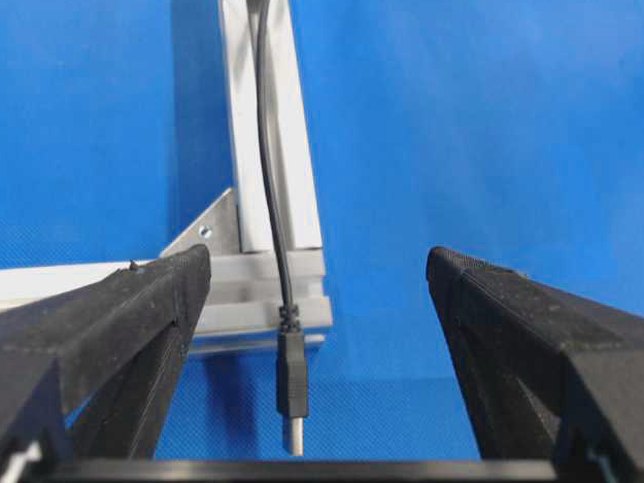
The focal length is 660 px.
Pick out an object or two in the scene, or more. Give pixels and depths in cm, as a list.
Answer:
- plug (292, 402): 19.9 cm

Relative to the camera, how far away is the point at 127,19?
30.0 cm

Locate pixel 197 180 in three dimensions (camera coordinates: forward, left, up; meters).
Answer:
(0.264, 0.050, 0.025)

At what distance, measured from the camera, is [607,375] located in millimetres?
81

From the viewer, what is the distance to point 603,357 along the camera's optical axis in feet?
0.276

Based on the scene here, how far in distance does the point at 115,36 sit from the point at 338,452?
20.5 cm

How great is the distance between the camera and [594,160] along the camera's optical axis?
0.979 ft

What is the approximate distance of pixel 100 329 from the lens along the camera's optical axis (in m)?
0.093

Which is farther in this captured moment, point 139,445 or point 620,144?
point 620,144

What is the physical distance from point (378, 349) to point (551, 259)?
85mm

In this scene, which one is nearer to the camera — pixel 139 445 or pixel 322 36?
pixel 139 445

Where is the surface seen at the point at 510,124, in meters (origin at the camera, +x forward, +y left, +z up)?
(0.301, -0.086, 0.054)

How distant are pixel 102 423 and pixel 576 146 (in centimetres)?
25.3

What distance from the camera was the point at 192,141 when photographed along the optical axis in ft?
0.892

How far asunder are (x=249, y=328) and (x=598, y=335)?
0.136 meters

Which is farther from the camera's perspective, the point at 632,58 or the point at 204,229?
the point at 632,58

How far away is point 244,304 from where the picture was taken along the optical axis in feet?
0.704

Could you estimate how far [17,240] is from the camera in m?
0.241
